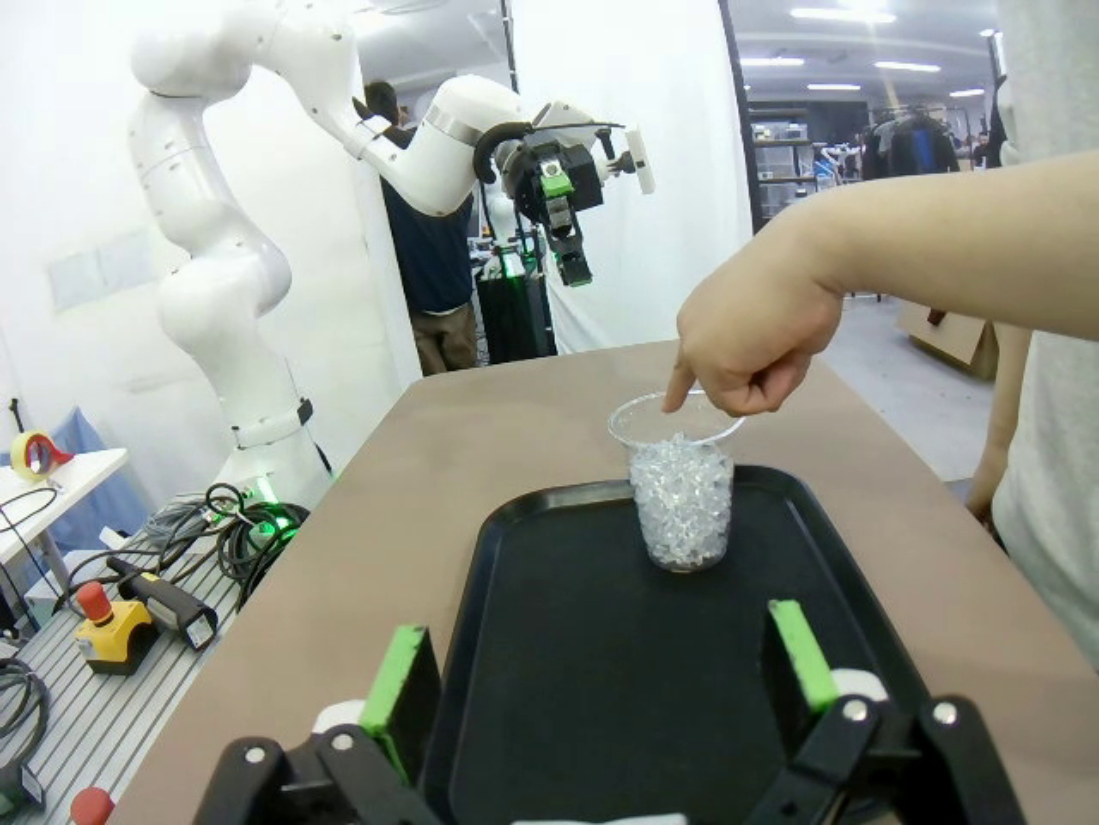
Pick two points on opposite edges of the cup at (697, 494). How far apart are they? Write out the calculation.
True span ≈ 10.9 cm
Opposite edges: (672, 413), (719, 561)
Span in pixels = √((719 − 672)² + (561 − 413)²) = 155 px
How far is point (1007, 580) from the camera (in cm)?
33.1
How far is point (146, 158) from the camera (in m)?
0.614
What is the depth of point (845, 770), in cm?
7.8
